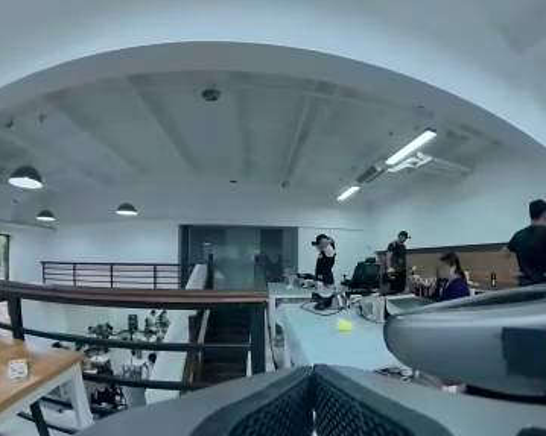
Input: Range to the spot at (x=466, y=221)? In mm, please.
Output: 3431 millimetres
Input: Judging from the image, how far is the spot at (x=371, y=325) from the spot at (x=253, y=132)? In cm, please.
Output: 417.1 centimetres
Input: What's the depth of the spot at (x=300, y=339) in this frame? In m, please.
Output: 0.956 metres
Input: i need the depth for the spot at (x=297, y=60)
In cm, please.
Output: 110.1 centimetres
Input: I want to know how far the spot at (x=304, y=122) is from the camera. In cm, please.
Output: 384.1 centimetres
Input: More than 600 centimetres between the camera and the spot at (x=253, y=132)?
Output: no
